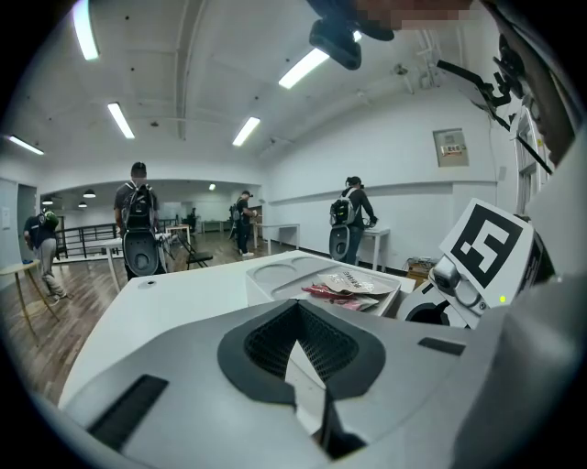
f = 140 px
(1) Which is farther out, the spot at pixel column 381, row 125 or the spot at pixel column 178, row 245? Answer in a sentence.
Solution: I think the spot at pixel column 178, row 245.
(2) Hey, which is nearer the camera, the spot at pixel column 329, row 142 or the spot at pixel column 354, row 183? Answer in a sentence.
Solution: I'd say the spot at pixel column 354, row 183.
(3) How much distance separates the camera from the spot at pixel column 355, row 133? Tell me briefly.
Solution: About 7.0ft from the camera.
